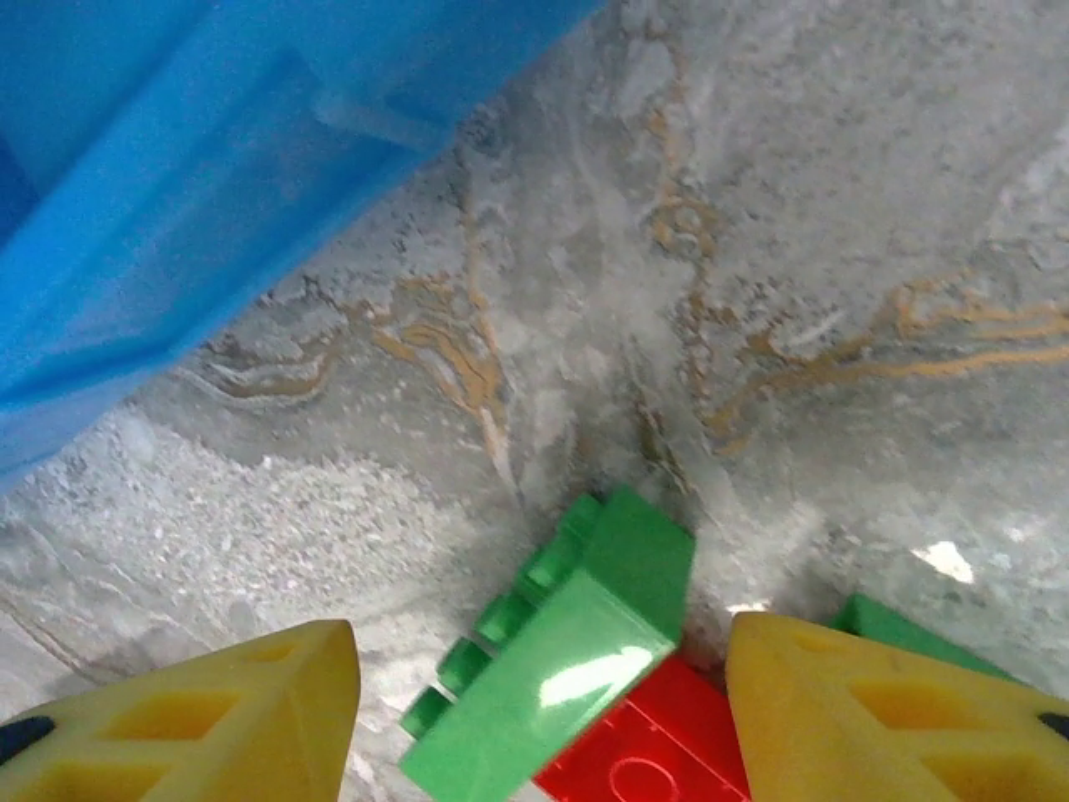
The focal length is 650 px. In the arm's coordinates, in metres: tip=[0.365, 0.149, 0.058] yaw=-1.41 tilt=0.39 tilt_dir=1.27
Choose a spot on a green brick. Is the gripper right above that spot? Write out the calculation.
Green brick: pixel (588, 619)
Spot straight below the gripper: (564, 612)
Error right in the picture: about 0.004 m
Error up in the picture: about 0.000 m
Picture right, in the arm's axes = (cos(yaw), sin(yaw)) = (cos(-1.41), sin(-1.41)) = (0.160, -0.987)
Picture up, in the arm's axes = (-sin(yaw), cos(yaw)) = (0.987, 0.160)
Move = error right * picture right + error up * picture up = 0.004 * (0.160, -0.987) + 0.000 * (0.987, 0.160) = (0.001, -0.004) m
Target = tip + move = (0.365, 0.149) + (0.001, -0.004) = (0.366, 0.145) m
Length of the move = sqrt(0.001^2 + (-0.004)^2) = 0.004 m
Lined up (within 0.02 m)? 0.004 < 0.02, so yes
